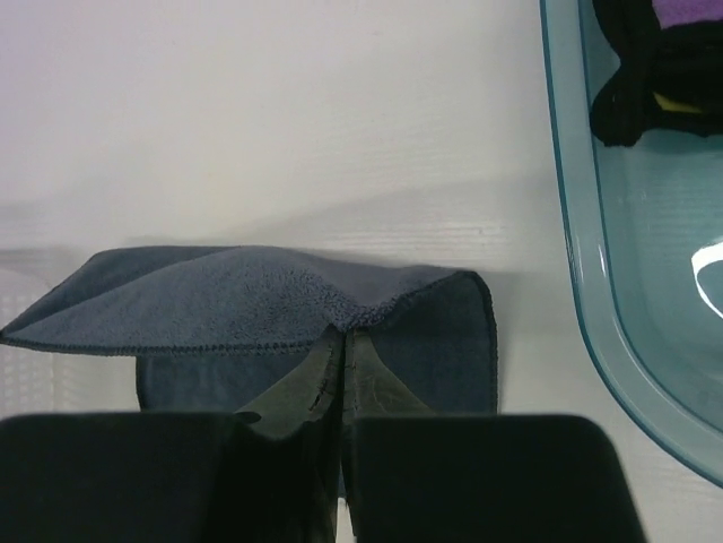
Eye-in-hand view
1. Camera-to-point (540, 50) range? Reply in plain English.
About 9.3 inches.
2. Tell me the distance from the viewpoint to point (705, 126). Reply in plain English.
Approximately 7.1 inches.
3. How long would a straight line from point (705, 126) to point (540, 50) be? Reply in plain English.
Looks like 3.6 inches.
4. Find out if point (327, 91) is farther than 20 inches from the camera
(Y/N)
N
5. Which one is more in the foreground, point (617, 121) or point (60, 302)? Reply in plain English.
Closer: point (617, 121)
